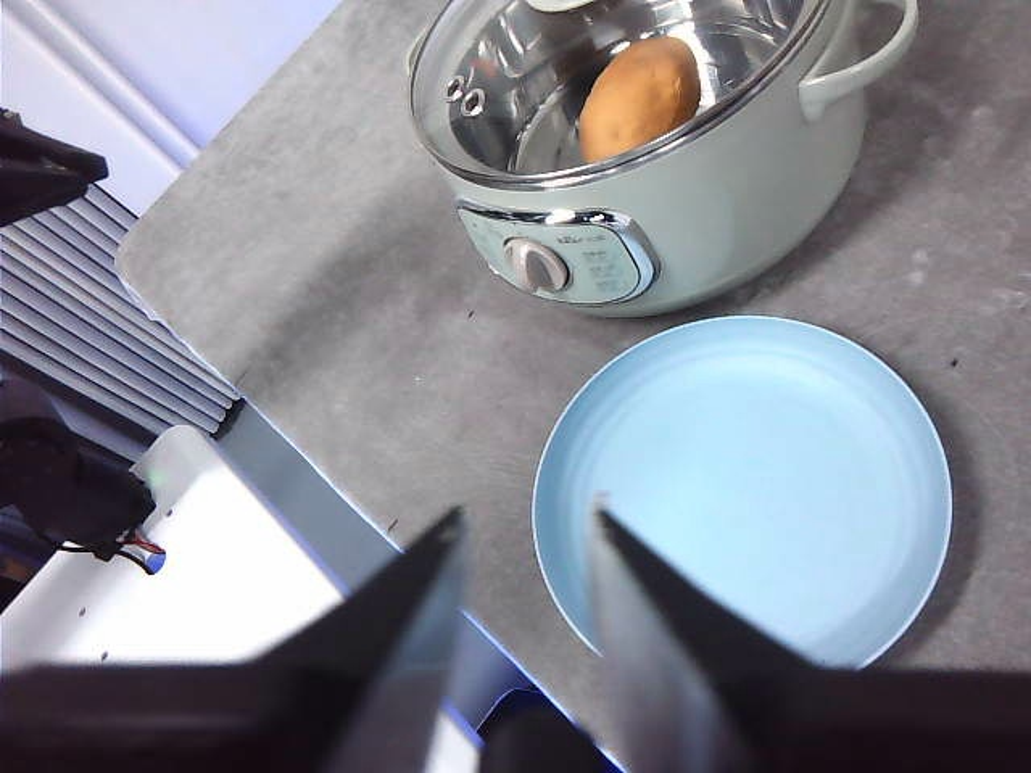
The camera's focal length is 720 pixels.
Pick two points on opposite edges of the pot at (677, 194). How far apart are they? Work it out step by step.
Real size: about 23.2 cm
Edges: (432, 158), (857, 158)
Size in pixels = 857 - 432 = 425 px
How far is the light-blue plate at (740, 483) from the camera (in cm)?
35.0
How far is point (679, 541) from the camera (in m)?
0.375
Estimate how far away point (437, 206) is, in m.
0.597
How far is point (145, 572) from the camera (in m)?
0.533
